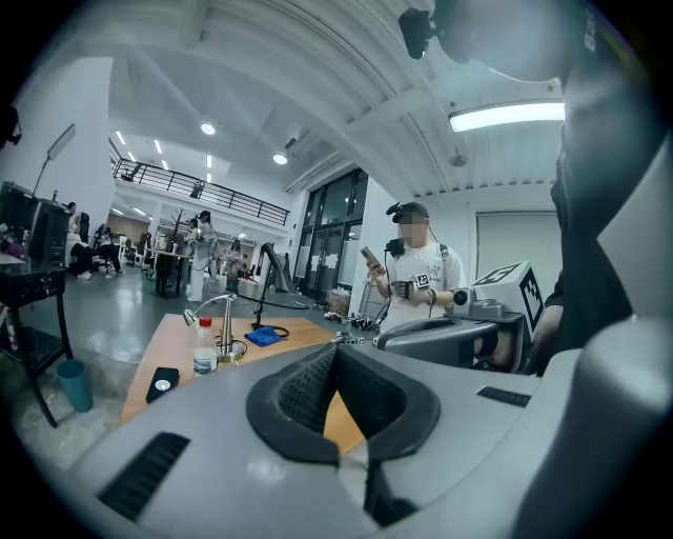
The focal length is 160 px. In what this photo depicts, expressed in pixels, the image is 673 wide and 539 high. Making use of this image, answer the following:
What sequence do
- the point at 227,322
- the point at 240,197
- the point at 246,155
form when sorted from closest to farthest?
the point at 227,322 < the point at 246,155 < the point at 240,197

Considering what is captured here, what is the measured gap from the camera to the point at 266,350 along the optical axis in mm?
655

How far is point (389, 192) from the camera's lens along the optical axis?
96.38 inches

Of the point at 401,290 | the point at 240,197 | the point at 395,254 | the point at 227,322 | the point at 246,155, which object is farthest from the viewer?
the point at 240,197

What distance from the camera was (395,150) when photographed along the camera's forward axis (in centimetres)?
175.7

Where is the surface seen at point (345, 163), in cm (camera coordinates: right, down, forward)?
(26.8, -315.8, 430.1)

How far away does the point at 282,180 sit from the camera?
580.0 centimetres

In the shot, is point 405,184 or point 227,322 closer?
point 227,322

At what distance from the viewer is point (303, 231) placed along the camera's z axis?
591.5 cm

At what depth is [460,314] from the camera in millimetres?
151

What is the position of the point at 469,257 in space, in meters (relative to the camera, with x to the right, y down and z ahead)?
(2.214, -0.174, 2.190)

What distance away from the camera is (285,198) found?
6.17 metres

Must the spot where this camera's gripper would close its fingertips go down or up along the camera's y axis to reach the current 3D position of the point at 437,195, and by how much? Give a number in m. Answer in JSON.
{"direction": "up", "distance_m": 1.360}

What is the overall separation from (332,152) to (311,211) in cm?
227.4

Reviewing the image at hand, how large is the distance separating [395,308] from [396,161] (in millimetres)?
2164

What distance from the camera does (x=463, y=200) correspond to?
2.26 meters

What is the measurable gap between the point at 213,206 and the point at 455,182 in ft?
21.56

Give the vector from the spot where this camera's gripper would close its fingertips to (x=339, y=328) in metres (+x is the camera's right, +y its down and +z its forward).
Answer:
(0.038, 1.043, 2.622)

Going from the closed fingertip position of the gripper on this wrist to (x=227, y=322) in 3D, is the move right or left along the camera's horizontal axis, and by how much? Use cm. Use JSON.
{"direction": "left", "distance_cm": 43.5}

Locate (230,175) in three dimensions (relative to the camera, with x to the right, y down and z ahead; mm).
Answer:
(-3874, -3397, 4701)

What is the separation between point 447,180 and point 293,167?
4998 mm

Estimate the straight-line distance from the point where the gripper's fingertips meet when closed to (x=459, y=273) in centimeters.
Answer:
90.9

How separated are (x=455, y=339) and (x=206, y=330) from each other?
0.48 meters

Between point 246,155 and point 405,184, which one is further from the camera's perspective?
point 246,155

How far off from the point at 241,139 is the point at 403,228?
564.4 centimetres

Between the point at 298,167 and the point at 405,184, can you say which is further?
the point at 298,167

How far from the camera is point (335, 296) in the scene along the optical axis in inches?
150.42
